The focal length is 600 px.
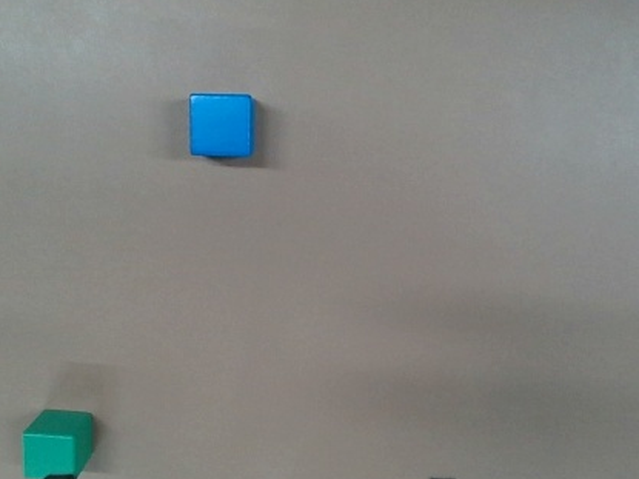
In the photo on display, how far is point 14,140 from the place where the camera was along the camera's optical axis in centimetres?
53.1

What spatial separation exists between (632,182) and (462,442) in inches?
11.75

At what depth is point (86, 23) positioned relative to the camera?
0.518 metres

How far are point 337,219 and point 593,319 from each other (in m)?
0.269

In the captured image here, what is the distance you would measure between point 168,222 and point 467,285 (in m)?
0.288

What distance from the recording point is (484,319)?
1.898ft

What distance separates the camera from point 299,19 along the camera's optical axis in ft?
1.724

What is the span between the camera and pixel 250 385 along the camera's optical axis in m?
0.580

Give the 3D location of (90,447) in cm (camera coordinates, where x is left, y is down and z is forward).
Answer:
(23.0, 20.8, 57.5)

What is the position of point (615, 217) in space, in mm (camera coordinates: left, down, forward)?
(-276, -20, 567)

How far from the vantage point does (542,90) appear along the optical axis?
545 mm

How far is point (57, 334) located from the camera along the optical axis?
0.563 metres

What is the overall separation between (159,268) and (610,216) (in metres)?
0.426

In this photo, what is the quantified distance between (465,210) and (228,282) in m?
0.231

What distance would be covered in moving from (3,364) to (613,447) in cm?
62.1

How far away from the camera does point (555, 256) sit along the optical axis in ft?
1.873

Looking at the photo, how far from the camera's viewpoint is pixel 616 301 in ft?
1.906

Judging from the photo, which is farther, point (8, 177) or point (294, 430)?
point (294, 430)

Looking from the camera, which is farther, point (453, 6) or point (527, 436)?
point (527, 436)

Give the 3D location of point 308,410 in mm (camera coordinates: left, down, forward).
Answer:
(11, 171, 587)

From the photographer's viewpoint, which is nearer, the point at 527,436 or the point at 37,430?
the point at 37,430
